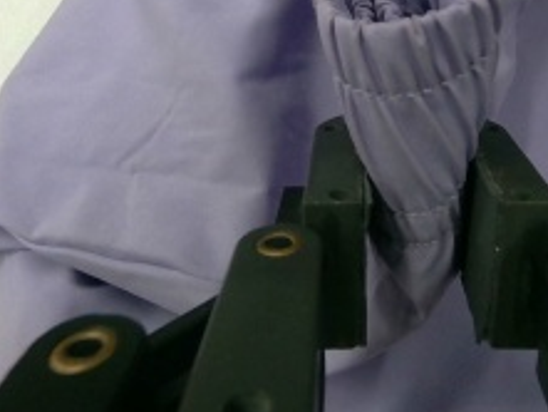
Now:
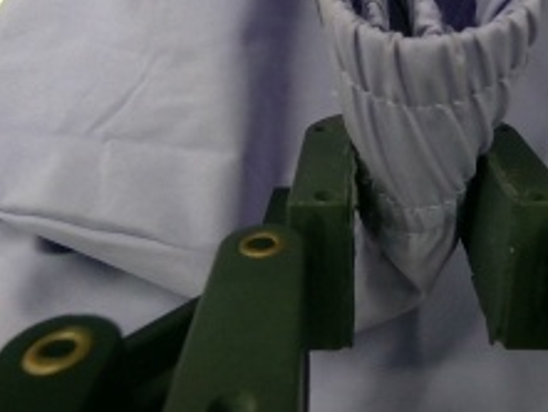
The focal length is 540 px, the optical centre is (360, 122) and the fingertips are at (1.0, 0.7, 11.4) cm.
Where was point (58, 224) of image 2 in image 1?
[84, 254]
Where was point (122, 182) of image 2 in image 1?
[148, 214]
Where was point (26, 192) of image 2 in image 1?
[55, 222]
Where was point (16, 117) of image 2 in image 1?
[48, 149]
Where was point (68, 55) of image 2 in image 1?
[97, 88]
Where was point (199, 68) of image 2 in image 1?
[222, 101]
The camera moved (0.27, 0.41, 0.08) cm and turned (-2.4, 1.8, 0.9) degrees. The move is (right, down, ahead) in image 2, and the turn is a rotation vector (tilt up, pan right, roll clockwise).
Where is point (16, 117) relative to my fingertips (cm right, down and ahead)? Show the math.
Same point in image 1: (48, 149)
Lens distortion: small
Corrected for the turn = (48, 149) rotated by (2.4, -1.8, -0.9) degrees = (26, 132)
Parallax in y = 132 - 117 = 15 px
Pixels from centre = 132 - 122 = 10 px
Depth = (focal length * move down - pixels from centre * move ahead) / parallax = (540 * 0.41 - 10 * 0.08) / 15 = (221.4 - 0.8) / 15 = 220.6 / 15 = 14.7 cm
Right of the camera = (x - centre x) * depth / focal length = (16 - 360) * 14.7 / 540 = -9.4 cm
Down from the camera = (y - centre y) * depth / focal length = (117 - 122) * 14.7 / 540 = -0.1 cm
Offset = (right, down, depth) - fingertips = (-9.4, -0.1, 14.7) - (1.0, 0.7, 11.4) = (-10.4, -0.8, 3.3) cm
Between the fingers? no
